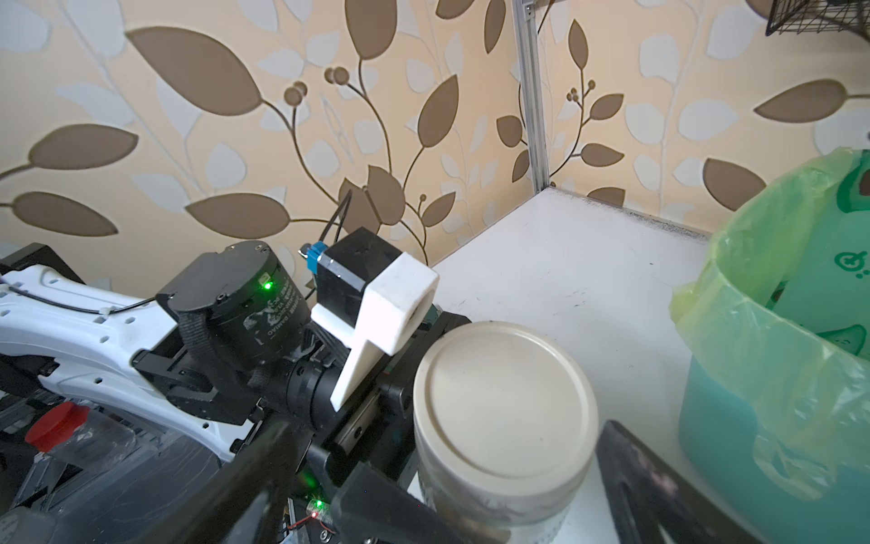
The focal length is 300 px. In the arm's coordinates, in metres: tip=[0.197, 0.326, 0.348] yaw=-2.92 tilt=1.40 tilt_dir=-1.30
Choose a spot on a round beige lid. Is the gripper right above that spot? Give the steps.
Round beige lid: pixel (505, 410)
Spot straight below the gripper: (464, 474)
Gap right in the picture ≈ 0.017 m
Gap up in the picture ≈ 0.023 m
Picture right, in the arm's axes = (cos(yaw), sin(yaw)) = (cos(-2.92), sin(-2.92)) = (-0.976, -0.220)
Picture up, in the arm's axes = (-sin(yaw), cos(yaw)) = (0.220, -0.976)
Move = gap right · picture right + gap up · picture up = 0.017 · (-0.976, -0.220) + 0.023 · (0.220, -0.976) = (-0.012, -0.026) m
Target = tip + move = (0.197, 0.326) + (-0.012, -0.026) = (0.185, 0.300) m
Length of the move = √((-0.012)² + (-0.026)²) = 0.029 m
Lined up (within 0.02 m)? 0.029 ≥ 0.02, so no
